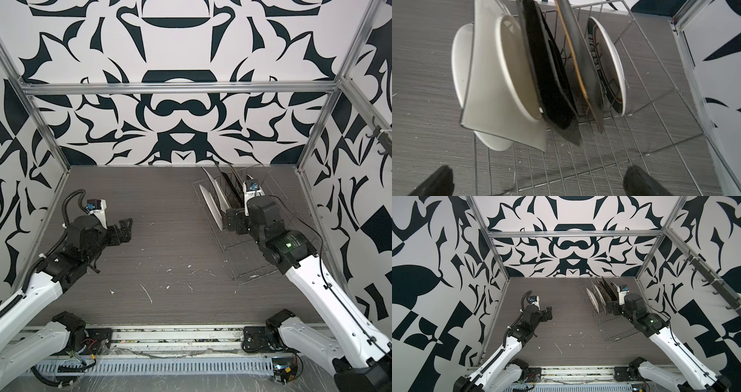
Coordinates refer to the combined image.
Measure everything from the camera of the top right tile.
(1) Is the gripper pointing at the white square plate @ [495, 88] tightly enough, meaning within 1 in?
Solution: No
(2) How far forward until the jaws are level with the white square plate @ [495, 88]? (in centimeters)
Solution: Approx. 10.0 cm.
